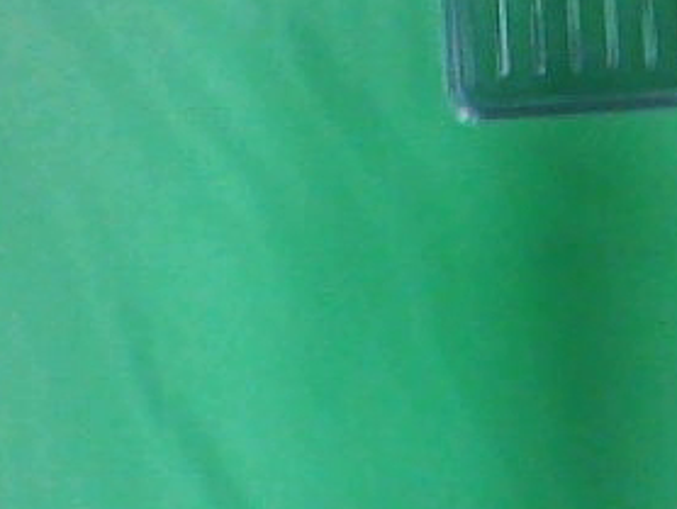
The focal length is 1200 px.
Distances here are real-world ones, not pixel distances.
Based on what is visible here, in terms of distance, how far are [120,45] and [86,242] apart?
62mm

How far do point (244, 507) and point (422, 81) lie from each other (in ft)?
0.473

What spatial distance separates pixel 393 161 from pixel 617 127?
69 mm

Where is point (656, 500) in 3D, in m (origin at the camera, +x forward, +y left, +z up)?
(0.369, -0.098, -0.076)

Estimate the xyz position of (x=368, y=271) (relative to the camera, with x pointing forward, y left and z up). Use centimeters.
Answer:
(37.1, -0.9, -0.5)

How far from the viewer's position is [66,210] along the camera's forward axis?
37.8 centimetres

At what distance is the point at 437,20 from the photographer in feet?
1.190

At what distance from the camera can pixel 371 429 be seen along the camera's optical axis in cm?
37.5

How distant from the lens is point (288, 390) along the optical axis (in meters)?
0.376

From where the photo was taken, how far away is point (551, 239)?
365 mm

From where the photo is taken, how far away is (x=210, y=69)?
0.371 meters

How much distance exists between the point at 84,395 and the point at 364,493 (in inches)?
3.66

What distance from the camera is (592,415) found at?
0.368m

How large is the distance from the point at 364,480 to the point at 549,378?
66 mm

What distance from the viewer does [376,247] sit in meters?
0.370

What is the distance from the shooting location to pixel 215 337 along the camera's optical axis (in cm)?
37.7

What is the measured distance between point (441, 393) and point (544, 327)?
38 millimetres

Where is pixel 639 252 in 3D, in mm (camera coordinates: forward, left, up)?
(363, -92, 1)
